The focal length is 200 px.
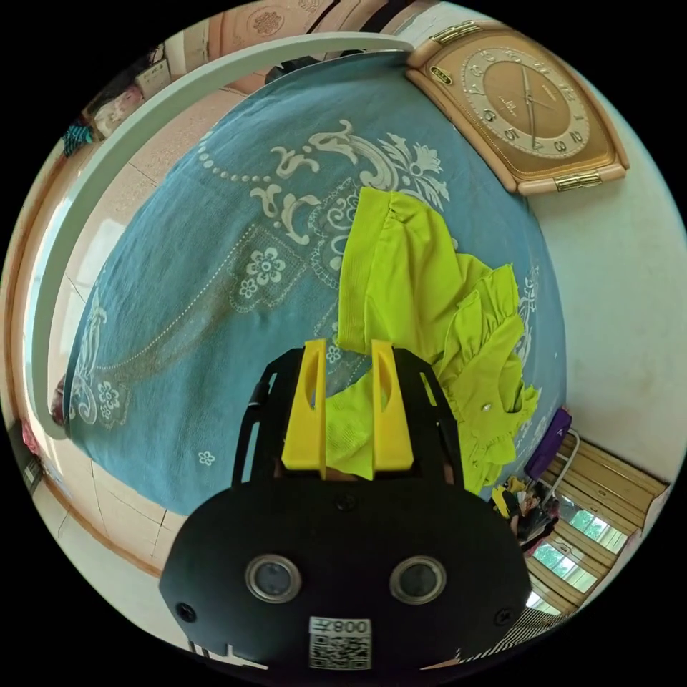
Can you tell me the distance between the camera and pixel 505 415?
41.8 centimetres

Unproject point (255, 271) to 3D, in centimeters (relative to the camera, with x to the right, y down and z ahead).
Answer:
(-9.6, -8.1, 18.8)

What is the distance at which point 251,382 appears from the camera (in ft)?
0.693

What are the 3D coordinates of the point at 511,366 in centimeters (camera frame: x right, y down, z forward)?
(37.9, 4.1, 37.2)

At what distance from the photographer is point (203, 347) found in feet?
0.598

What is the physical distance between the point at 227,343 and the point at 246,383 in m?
0.049

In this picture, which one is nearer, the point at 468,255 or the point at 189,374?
the point at 189,374

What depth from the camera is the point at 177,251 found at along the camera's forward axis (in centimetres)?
14.9

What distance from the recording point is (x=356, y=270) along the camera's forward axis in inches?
8.26

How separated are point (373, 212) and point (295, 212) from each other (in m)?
0.088

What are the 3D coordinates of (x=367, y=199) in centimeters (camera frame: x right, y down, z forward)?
(2.3, -17.2, 19.4)

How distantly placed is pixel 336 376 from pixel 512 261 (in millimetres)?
433

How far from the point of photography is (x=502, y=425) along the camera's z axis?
1.408 ft

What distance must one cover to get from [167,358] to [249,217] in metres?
0.175

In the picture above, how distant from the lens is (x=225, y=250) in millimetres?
169

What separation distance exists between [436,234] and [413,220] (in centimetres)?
4.0

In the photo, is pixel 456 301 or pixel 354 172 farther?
pixel 456 301

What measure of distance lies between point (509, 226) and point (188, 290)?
1.859ft

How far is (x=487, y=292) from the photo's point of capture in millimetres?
287

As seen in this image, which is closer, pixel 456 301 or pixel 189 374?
pixel 189 374

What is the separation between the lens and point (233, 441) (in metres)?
0.216
